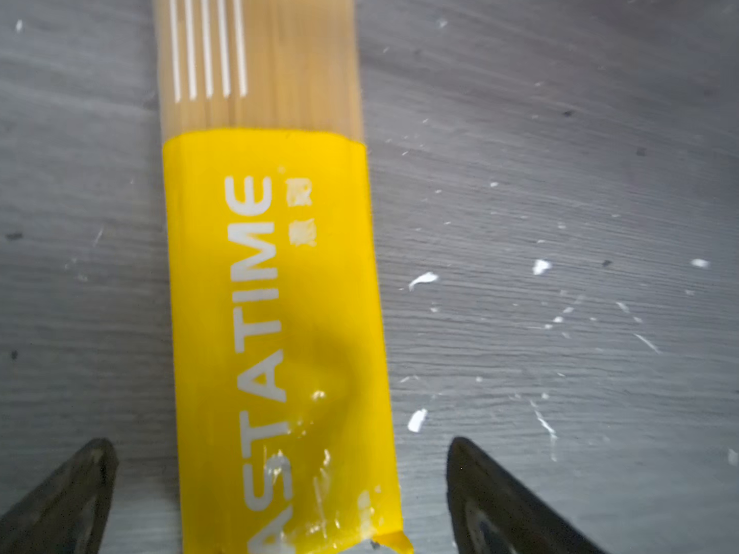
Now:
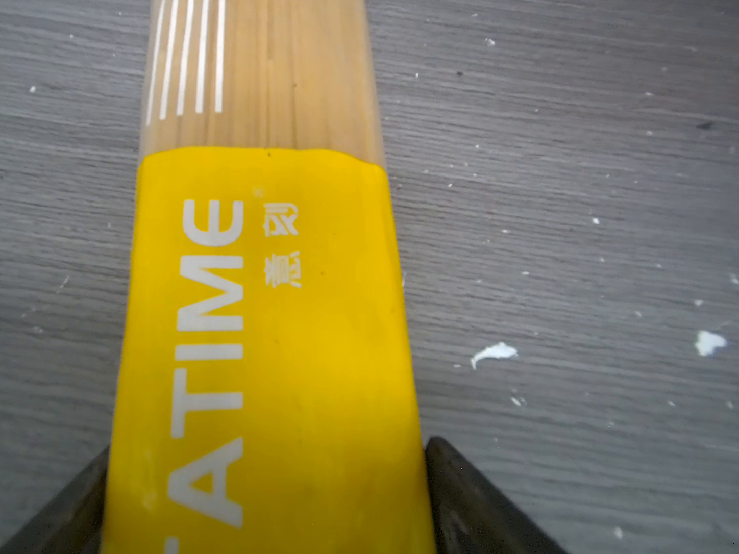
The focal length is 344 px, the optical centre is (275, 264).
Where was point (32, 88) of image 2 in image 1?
[18, 26]
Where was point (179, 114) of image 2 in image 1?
[207, 96]
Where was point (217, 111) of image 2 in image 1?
[242, 95]
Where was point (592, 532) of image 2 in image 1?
[465, 380]
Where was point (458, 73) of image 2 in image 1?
[416, 51]
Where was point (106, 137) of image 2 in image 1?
[113, 92]
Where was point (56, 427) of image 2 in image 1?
[115, 353]
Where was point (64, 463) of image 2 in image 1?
[127, 378]
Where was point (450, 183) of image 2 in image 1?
[404, 151]
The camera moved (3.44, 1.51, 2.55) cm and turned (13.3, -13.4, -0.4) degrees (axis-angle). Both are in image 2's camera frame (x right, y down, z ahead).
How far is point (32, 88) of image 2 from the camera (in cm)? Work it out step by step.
In image 1: (18, 26)
Lens distortion: small, but non-square pixels can throw off triangulation
Estimated depth ≈ 13.2 cm
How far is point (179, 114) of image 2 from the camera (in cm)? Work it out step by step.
In image 1: (207, 96)
Lens distortion: small, but non-square pixels can throw off triangulation
Estimated depth ≈ 10.1 cm
